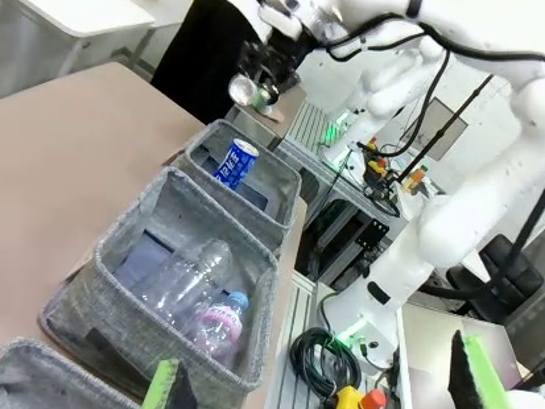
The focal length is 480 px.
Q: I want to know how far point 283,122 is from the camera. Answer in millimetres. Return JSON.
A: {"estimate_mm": 2059}
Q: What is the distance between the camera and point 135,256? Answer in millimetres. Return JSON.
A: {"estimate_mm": 624}
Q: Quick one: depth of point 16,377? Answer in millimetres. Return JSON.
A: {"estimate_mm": 368}
